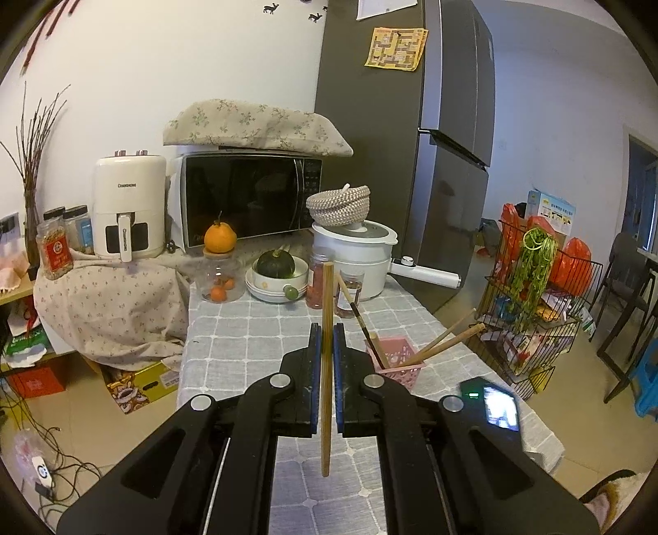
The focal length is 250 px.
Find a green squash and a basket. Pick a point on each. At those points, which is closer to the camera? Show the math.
Green squash: at (277, 262), depth ~ 63.0 cm
Basket: at (398, 350), depth ~ 39.6 cm
Compare the depths: 39.6 < 63.0
Closer to the camera: basket
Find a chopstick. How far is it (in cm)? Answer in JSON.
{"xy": [419, 357], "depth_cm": 33.6}
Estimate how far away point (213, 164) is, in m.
0.56
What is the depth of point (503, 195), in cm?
220.9
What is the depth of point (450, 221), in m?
0.93
